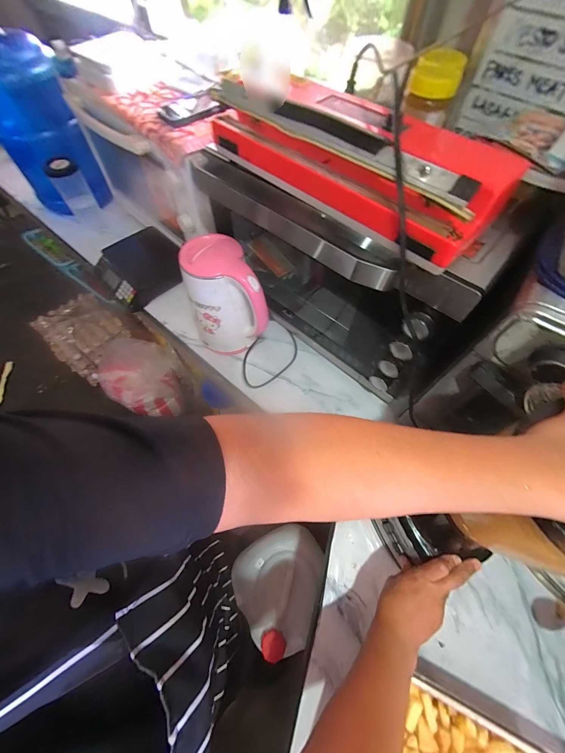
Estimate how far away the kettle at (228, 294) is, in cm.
62.6
